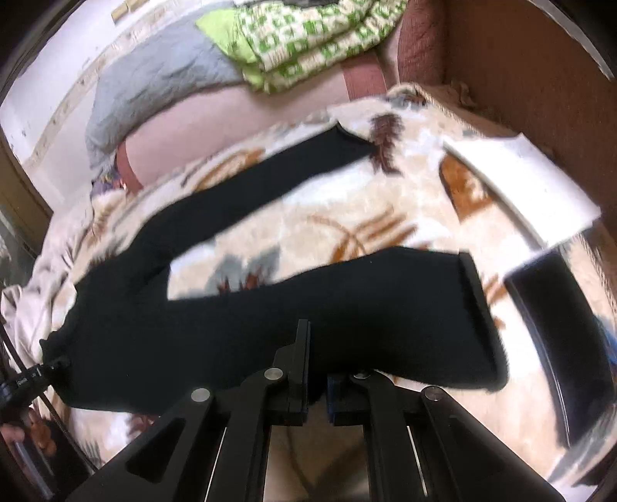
The camera's distance to pixel x=195, y=126 comes out to 458 mm.
The camera is separated from pixel x=297, y=212 by 249 mm.
Looking at pixel x=261, y=125 and pixel x=376, y=218, the camera sits closer to pixel x=376, y=218.
Given pixel x=304, y=436 and pixel x=346, y=88, the farther one from the lens is pixel x=346, y=88.
Looking through the camera, pixel x=476, y=243 is about 176 mm away.
The direct distance between pixel x=304, y=436 and pixel x=195, y=126 works out to 631 mm.
